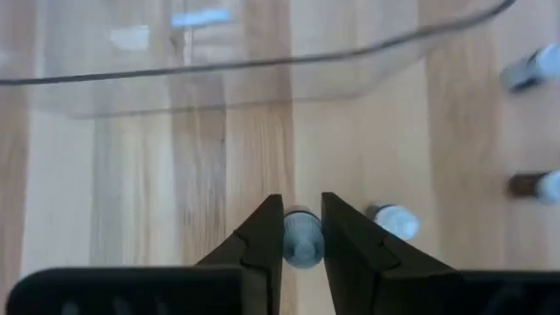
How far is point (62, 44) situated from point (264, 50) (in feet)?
0.460

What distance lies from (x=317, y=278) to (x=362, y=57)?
149 mm

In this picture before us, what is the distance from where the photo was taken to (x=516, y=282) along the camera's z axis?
36 millimetres

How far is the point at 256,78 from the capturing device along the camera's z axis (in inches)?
8.23

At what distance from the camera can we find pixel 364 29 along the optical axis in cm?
21.5

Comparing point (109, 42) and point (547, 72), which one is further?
point (109, 42)

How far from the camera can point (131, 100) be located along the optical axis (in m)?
0.207

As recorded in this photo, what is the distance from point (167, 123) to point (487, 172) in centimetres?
21.3

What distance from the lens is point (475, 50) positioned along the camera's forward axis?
0.711ft

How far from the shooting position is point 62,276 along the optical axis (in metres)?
0.035

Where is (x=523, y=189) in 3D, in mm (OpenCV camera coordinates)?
(147, 19, 188)

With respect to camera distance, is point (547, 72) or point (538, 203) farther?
point (538, 203)

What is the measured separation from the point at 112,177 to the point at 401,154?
0.190 m

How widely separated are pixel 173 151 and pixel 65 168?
0.072 meters

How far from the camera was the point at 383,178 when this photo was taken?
20.2 centimetres

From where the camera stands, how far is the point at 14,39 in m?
0.212

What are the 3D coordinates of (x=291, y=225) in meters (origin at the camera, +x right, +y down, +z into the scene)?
(0.003, 0.021, 0.097)

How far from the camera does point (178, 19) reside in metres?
0.213

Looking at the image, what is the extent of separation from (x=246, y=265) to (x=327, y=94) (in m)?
0.165

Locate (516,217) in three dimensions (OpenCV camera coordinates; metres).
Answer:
(0.152, 0.038, 0.200)
